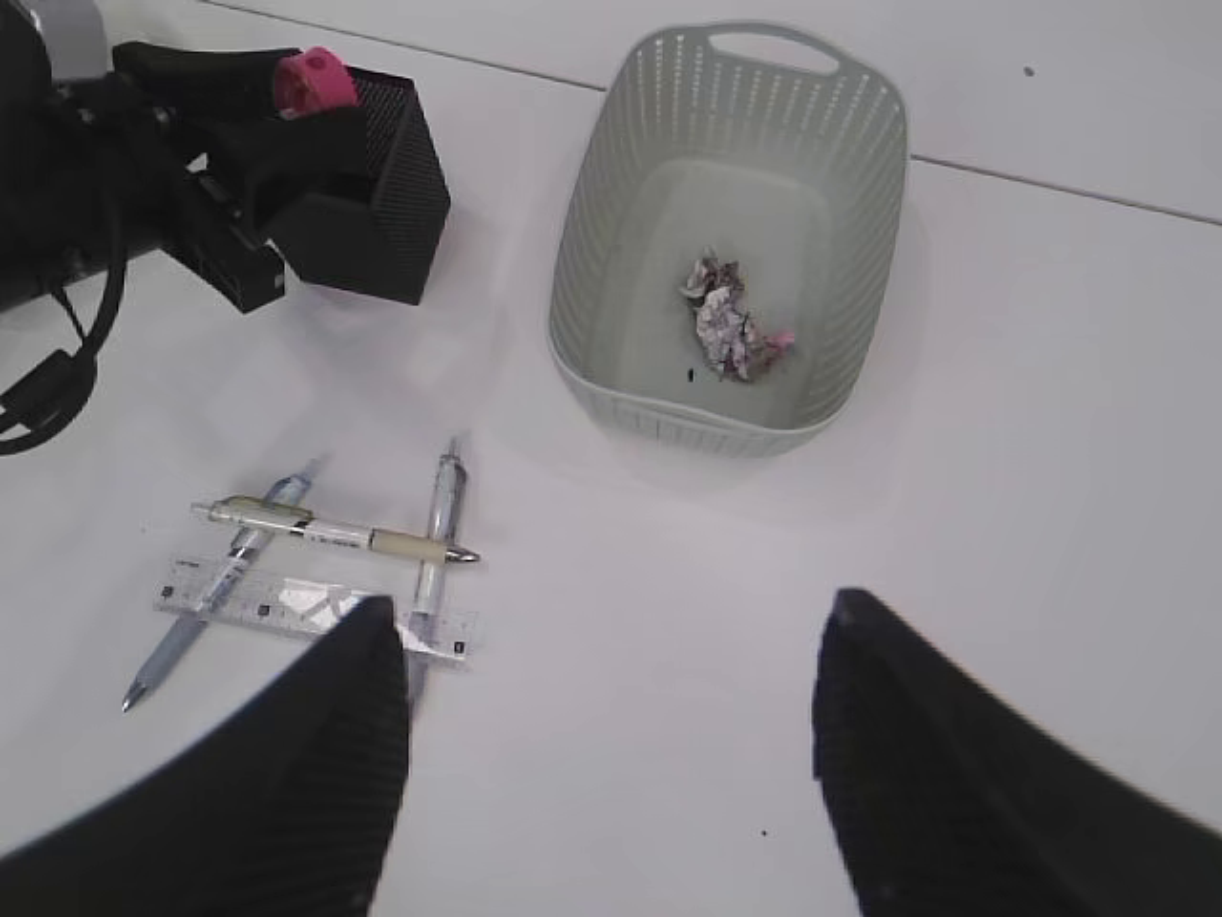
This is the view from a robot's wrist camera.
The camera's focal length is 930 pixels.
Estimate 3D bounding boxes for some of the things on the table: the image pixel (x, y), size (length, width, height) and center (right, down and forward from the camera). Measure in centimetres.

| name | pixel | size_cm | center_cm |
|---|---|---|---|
| gray plastic bin | [795, 176] | [22.9, 15.9, 9.3] | [6.1, -11.3, 49.3] |

